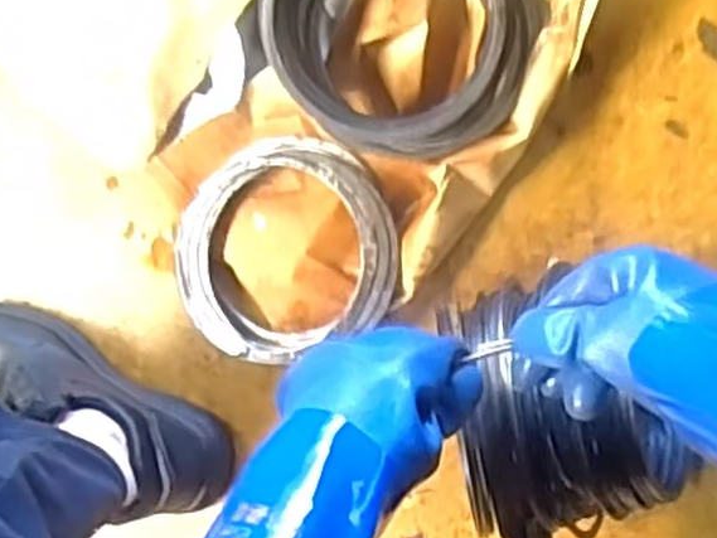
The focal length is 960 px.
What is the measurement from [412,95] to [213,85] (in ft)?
0.541

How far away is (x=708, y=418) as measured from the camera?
1.272 ft

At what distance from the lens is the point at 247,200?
31.17 inches

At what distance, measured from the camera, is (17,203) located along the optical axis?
0.847 metres

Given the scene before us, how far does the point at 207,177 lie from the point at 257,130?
0.188 ft

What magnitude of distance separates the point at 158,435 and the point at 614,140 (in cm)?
42.0

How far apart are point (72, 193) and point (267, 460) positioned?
1.526 feet

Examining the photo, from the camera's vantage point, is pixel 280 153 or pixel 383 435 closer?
pixel 383 435

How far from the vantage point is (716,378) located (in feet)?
1.258

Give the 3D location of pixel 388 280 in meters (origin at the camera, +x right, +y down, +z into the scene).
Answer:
(0.025, 0.009, 0.740)

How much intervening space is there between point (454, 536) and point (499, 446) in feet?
0.635

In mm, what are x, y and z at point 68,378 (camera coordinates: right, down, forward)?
(-220, 85, 755)

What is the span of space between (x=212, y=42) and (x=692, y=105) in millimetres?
381

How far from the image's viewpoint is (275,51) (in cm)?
68.1

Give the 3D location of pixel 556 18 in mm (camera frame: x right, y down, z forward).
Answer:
(142, -178, 677)

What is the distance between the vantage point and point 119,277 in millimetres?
837

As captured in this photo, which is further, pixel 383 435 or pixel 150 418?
pixel 150 418

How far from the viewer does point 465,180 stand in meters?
0.721

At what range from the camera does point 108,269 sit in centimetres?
83.9

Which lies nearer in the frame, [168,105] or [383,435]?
[383,435]

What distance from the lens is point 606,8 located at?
739mm
